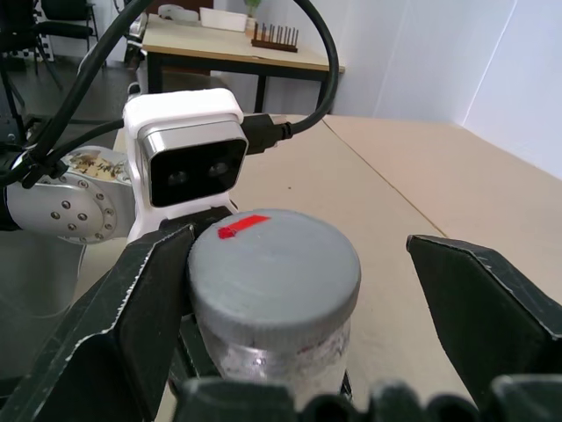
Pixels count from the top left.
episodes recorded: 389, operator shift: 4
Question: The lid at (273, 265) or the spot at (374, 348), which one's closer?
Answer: the lid at (273, 265)

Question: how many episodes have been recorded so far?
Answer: 389 episodes

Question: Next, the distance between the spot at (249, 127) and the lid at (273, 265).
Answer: 4 inches

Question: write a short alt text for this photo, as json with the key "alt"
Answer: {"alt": "a clear jar with a grey lid between the black jaws of a robot gripper, with a white-cased camera behind it"}

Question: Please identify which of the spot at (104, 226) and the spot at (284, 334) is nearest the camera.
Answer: the spot at (284, 334)

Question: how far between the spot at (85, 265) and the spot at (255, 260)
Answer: 10 inches

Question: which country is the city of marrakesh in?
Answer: morocco

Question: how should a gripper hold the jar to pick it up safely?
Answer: close the jaws evenly on opposite sides of it and squeeze just firmly enough that it doesn't slip.

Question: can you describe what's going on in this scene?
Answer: a jar with a grey lid sits between the dark jaws of a gripper, over a light tabletop. behind it there's a camera in a white housing with a black cable plugged in, next to part of a silver robot arm. another table and some dark chairs are in the background.

